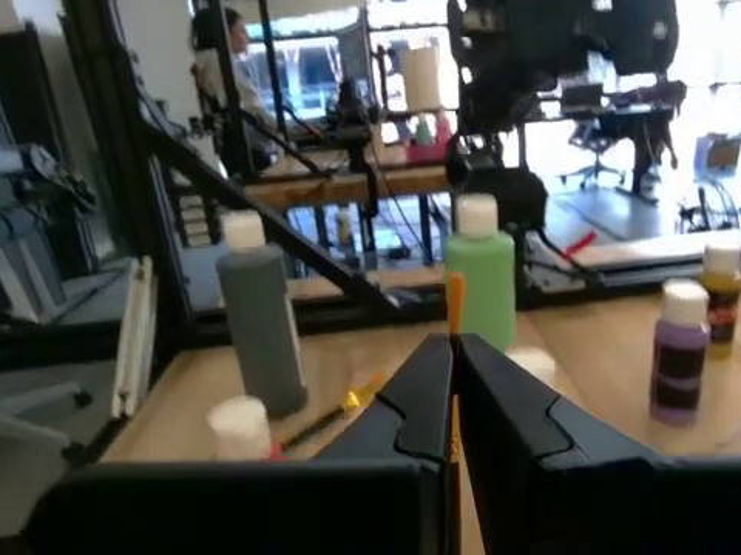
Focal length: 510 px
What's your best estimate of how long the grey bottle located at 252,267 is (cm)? ~16.4cm
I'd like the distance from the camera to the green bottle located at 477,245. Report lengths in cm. ~34.5cm
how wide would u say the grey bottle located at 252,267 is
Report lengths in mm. ~46mm
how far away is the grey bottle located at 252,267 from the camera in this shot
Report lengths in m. ~0.357m
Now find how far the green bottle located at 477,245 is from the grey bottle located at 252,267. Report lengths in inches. ~6.3in
